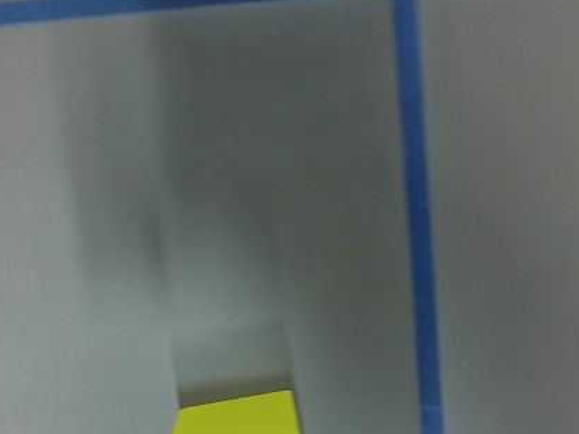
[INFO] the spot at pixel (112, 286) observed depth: 27 centimeters
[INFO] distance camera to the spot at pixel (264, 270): 27 centimeters
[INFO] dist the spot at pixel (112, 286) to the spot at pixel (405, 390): 13 centimeters
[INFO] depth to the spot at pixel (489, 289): 28 centimeters
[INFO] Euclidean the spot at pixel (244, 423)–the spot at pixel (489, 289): 12 centimeters
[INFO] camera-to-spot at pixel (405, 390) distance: 28 centimeters
